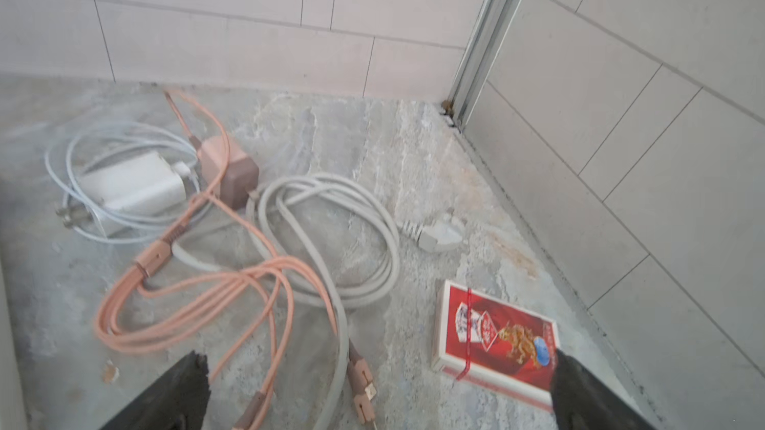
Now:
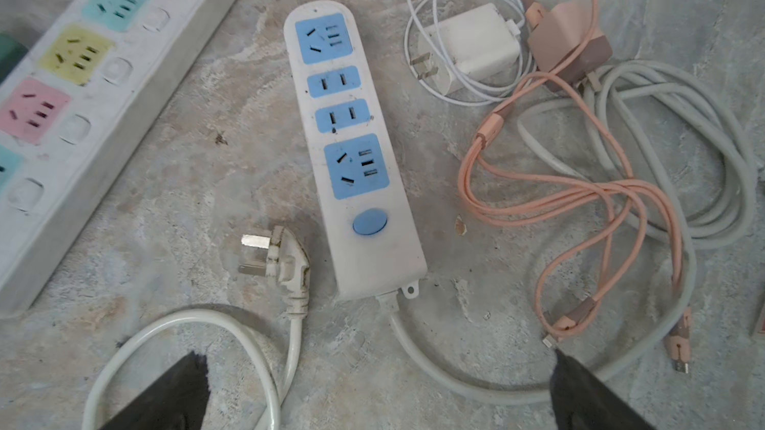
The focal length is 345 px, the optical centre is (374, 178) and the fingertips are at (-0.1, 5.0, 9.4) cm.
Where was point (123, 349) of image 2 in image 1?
out of view
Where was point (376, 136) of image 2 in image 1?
out of view
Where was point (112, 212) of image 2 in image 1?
out of view
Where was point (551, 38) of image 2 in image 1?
[208, 167]
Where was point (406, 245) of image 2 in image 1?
out of view
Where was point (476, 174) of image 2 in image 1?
[137, 306]
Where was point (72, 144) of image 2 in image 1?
out of view
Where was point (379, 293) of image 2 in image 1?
out of view
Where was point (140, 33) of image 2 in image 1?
out of view
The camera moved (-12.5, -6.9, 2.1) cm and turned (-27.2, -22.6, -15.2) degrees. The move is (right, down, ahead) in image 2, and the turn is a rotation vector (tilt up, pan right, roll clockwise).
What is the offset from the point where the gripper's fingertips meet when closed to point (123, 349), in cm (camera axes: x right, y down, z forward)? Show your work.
Match in image 1: out of view, so can't triangulate
Estimated depth ≈ 19.4 cm
Right of the camera ≈ -14.2 cm
Down from the camera ≈ 9.0 cm
From the fingertips = (right, down, depth) - fingertips = (-14.2, 9.0, 19.4) - (-0.1, 5.0, 9.4) = (-14.1, 4.0, 10.0) cm
Between the fingers? no
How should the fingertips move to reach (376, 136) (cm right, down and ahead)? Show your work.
Match in image 1: out of view, so can't triangulate
Estimated depth ≈ 21.9 cm
Right of the camera ≈ 0.1 cm
Down from the camera ≈ -2.5 cm
From the fingertips = (right, down, depth) - fingertips = (0.1, -2.5, 21.9) - (-0.1, 5.0, 9.4) = (0.2, -7.5, 12.5) cm
Between the fingers? no
